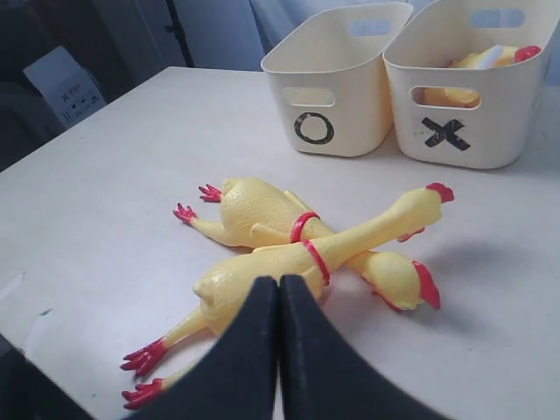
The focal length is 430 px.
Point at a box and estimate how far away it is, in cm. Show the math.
Pixel: (66, 83)
Endpoints: (45, 101), (87, 71)
Size in pixels = sqrt((87 - 45)^2 + (101 - 71)^2) = 52 px
True size: about 20.6 cm
Depth = focal length * true size / size in pixels = 430 * 20.6 / 52 = 170.3 cm
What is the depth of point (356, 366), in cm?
7.4
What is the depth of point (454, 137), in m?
0.528
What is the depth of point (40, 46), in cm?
164.7
